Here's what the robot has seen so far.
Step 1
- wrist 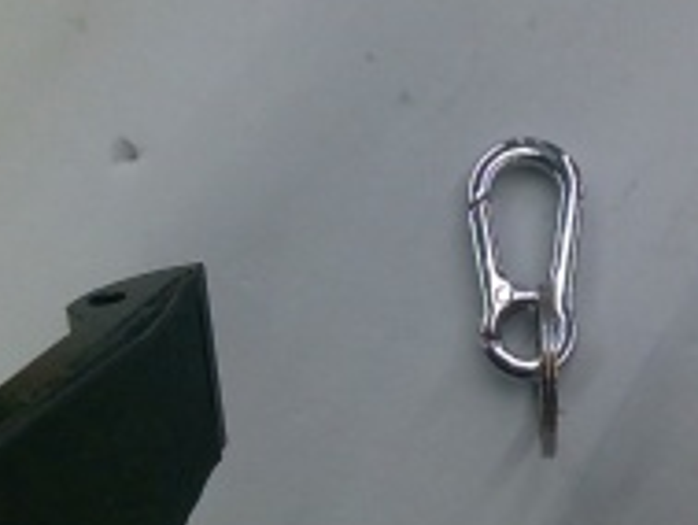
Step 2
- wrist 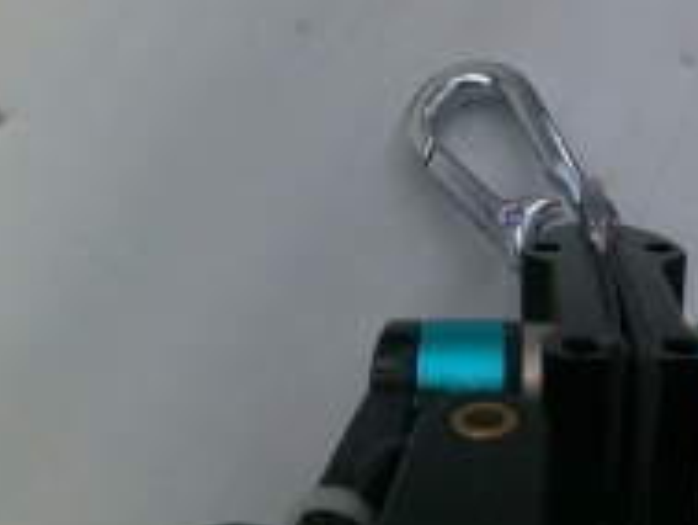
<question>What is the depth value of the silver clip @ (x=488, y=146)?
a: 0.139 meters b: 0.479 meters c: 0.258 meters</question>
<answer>a</answer>
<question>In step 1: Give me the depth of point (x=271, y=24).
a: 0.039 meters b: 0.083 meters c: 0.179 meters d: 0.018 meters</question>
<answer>c</answer>
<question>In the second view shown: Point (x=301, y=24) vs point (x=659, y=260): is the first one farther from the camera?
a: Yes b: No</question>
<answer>a</answer>
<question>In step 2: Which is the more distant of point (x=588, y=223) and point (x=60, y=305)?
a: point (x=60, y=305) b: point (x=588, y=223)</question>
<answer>a</answer>
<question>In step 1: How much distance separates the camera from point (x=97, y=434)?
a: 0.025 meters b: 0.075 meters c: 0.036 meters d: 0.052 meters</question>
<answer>b</answer>
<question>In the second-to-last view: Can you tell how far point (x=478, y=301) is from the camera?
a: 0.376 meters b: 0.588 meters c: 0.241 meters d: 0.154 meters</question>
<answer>d</answer>
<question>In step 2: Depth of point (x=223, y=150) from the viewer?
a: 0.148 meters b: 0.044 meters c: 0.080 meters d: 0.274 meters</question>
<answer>a</answer>
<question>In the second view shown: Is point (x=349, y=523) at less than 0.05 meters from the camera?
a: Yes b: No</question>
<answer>b</answer>
